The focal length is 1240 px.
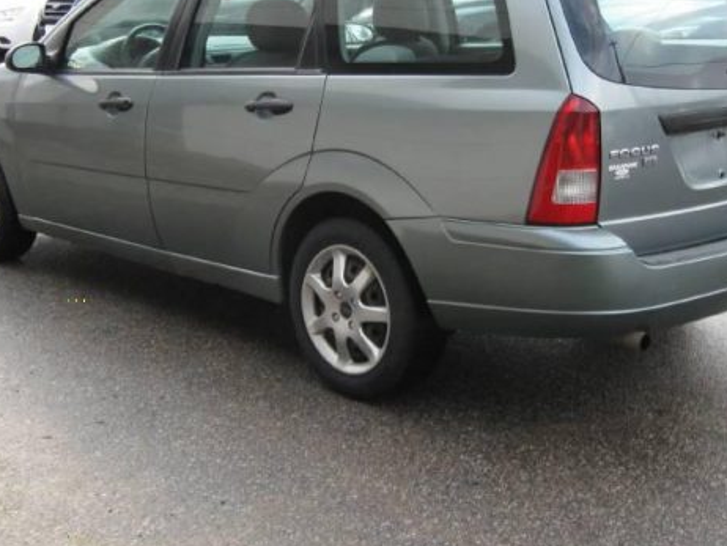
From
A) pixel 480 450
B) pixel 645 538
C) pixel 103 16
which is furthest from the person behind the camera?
pixel 103 16

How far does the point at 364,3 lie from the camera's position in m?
4.58

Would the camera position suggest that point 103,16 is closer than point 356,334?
No

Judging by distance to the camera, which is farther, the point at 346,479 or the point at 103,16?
the point at 103,16

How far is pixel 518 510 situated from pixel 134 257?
8.24 feet

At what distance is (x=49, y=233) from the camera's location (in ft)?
20.4

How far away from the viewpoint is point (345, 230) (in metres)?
4.56

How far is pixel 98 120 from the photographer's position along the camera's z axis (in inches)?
221

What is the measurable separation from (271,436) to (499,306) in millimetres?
958

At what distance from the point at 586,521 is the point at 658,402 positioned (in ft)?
3.49

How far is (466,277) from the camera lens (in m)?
4.19

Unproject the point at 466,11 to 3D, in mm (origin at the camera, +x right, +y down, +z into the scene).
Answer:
(359, -910, 4277)

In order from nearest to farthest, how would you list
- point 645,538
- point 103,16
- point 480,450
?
point 645,538, point 480,450, point 103,16

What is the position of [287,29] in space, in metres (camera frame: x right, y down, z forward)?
(-0.30, -0.96, 4.84)

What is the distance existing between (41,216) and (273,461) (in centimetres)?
252

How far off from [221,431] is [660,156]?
5.98ft

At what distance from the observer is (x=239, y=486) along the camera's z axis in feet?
13.2

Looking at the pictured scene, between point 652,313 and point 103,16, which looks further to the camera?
point 103,16

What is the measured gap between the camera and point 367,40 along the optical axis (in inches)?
179

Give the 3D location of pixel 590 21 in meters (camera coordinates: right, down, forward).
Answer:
(0.76, -0.84, 4.10)

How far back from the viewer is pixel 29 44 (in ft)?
20.2

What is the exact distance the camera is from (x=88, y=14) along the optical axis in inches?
232

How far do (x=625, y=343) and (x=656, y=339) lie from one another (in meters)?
0.15
